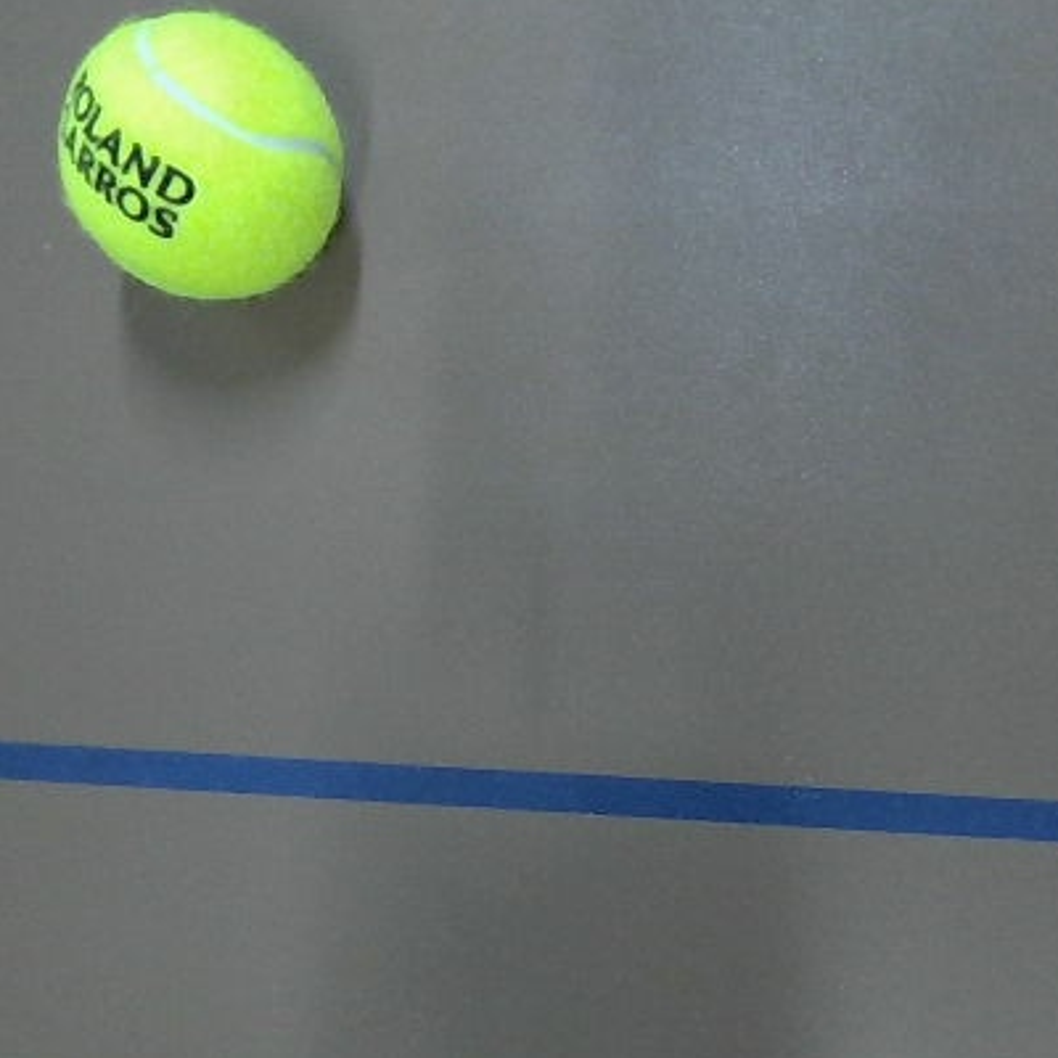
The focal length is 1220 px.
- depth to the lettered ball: 28.4cm
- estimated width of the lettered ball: 6.8cm
